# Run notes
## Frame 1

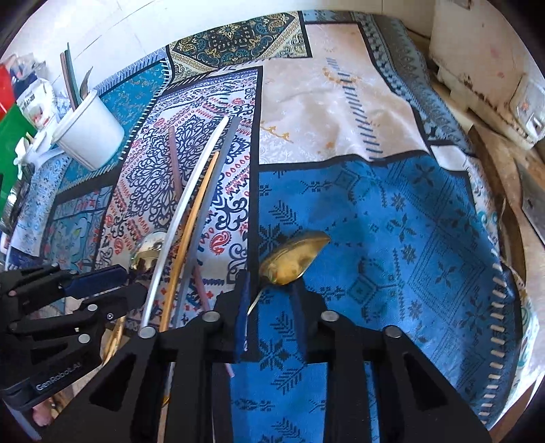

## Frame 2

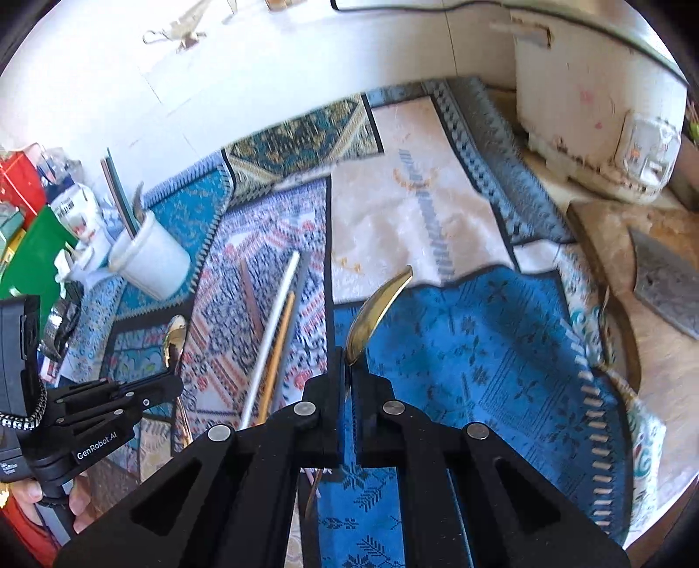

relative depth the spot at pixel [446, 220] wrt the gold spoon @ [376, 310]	5.1in
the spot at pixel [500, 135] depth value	9.9in
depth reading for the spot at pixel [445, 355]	6.7in
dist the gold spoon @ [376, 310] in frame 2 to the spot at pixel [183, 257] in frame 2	12.2in
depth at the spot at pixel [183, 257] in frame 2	12.3in
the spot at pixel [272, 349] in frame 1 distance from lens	4.4in
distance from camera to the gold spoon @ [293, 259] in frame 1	4.5in
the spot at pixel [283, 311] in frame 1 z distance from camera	4.7in
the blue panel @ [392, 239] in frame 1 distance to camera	4.7in
